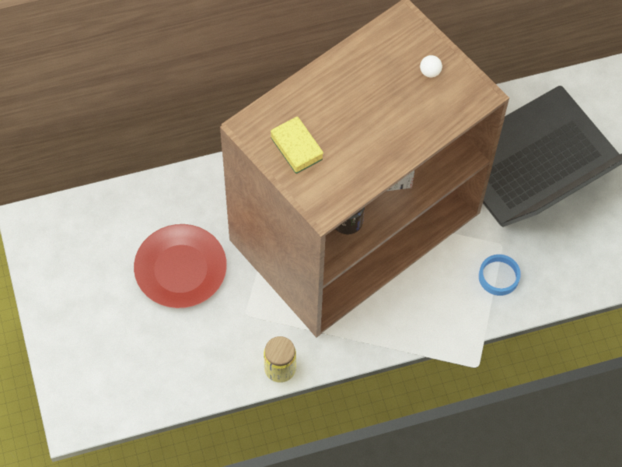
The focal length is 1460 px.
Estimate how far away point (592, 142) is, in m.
3.411
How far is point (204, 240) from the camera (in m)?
3.282
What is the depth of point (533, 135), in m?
3.419
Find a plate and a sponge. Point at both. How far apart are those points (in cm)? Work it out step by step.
Plate: pixel (179, 265), depth ≈ 326.4 cm
Sponge: pixel (296, 145), depth ≈ 280.3 cm
Gap in the image plane ≈ 35.8 cm
Depth gap = 326.4 - 280.3 = 46.1 cm
Distance = √(gap in the image plane² + depth gap²) = √(35.8² + 46.1²) = 58.4 cm
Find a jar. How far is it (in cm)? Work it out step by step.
Position in the image: (280, 359)
Edges: (263, 359), (295, 359)
Span in pixels = 295 - 263 = 32 px
Actual span ≈ 6.7 cm
Distance from the camera = focal length · actual span / span in pixels = 1460 · 6.7 / 32 = 305.7 cm
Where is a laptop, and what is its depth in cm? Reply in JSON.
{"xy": [545, 157], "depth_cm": 339.1}
